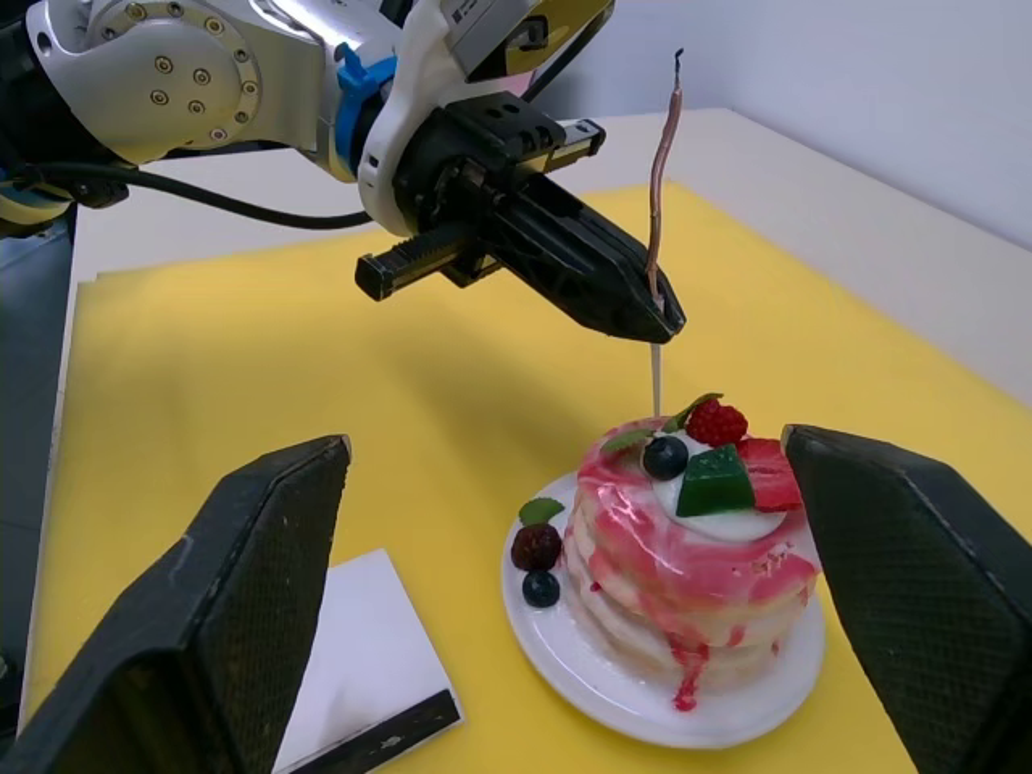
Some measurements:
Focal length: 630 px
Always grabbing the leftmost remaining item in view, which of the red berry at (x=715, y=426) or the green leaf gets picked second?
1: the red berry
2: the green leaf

1

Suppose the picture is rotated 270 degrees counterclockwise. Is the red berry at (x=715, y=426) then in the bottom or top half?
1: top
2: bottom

2

